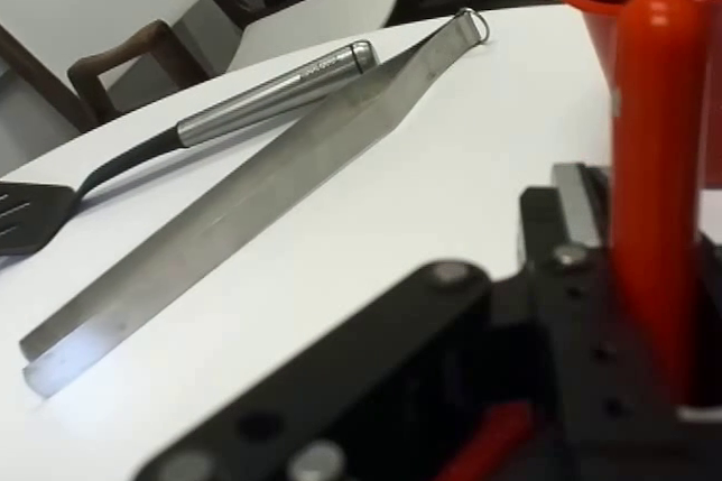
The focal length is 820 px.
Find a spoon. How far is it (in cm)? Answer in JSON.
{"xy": [660, 127], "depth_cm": 11.0}
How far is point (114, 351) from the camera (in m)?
0.368
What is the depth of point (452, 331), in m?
0.108
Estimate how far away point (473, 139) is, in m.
0.381
